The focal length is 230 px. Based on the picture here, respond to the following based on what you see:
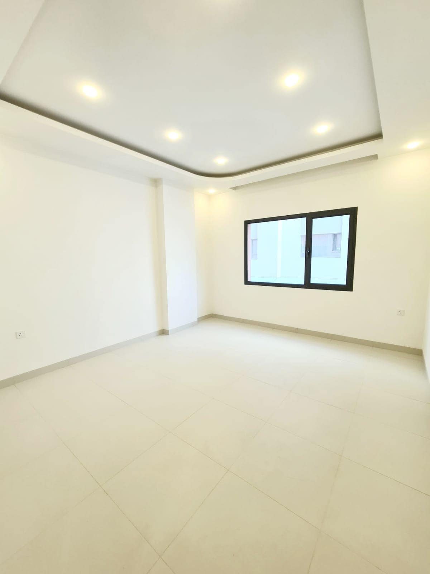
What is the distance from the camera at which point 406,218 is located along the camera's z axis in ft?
10.3

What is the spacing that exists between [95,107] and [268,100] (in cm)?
168

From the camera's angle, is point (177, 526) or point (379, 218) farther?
point (379, 218)

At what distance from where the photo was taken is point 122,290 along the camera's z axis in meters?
3.71

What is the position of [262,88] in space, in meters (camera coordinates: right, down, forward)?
(0.42, -1.76, 2.03)

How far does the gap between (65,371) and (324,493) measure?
305 centimetres

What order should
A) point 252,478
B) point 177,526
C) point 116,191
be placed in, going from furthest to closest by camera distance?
1. point 116,191
2. point 252,478
3. point 177,526

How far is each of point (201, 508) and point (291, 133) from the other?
11.9 feet

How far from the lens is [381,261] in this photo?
3344mm

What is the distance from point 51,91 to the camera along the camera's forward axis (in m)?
2.02

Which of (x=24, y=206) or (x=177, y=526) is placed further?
(x=24, y=206)

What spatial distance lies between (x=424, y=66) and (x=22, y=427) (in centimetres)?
425

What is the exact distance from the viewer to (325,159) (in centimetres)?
324

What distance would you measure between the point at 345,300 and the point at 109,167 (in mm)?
4188

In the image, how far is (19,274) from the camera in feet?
8.78

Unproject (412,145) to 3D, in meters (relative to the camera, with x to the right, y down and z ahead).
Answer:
(2.46, -1.77, 2.85)

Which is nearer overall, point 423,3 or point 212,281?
point 423,3

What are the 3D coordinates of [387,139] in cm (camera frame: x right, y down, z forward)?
(202, -172, 268)

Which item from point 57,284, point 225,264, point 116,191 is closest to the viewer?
point 57,284

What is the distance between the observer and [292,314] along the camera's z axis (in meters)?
4.28

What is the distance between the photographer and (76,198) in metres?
3.11

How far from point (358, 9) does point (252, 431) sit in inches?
117

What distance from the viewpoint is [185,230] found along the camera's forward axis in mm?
4496
